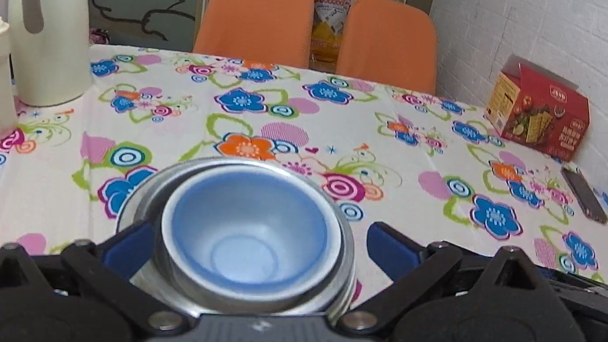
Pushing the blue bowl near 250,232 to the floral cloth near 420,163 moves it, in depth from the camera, farther
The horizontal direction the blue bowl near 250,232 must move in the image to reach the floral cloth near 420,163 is right.
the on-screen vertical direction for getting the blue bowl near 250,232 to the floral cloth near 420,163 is up
